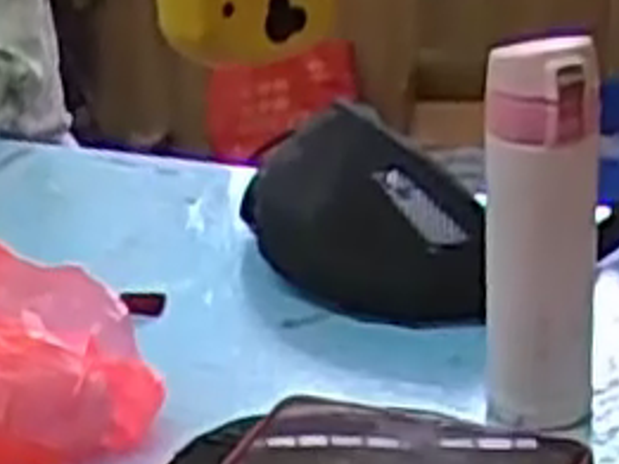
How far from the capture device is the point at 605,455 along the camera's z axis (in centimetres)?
79.2

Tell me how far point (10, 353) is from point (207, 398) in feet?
0.483

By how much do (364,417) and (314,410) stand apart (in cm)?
3.8

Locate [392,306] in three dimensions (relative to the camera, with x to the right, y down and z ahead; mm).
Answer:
(55, 50, 957)

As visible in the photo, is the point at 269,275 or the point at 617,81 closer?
the point at 269,275

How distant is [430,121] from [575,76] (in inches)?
80.82

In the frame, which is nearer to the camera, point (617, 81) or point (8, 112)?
point (8, 112)

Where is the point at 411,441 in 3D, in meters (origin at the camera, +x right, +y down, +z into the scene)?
(0.048, 0.098, 0.672)

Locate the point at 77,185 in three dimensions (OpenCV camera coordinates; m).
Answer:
(-0.196, -0.039, 1.201)

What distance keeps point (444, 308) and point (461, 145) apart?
1826mm

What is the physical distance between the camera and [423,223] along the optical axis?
95.5 cm

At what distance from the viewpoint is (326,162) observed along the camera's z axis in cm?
102.2

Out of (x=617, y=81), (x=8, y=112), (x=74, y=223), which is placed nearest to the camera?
(x=74, y=223)

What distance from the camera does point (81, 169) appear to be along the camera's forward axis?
4.023 ft

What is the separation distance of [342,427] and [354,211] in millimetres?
338

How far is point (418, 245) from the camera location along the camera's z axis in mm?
967

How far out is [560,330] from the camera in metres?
0.796

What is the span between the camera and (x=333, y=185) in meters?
1.018

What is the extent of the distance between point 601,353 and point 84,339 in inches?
12.91

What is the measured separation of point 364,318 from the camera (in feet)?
3.162

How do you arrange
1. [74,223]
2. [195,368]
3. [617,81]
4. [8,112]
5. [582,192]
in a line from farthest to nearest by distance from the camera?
[617,81] > [8,112] > [74,223] > [195,368] > [582,192]

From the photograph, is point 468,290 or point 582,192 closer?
point 582,192

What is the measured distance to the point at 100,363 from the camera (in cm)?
79.8
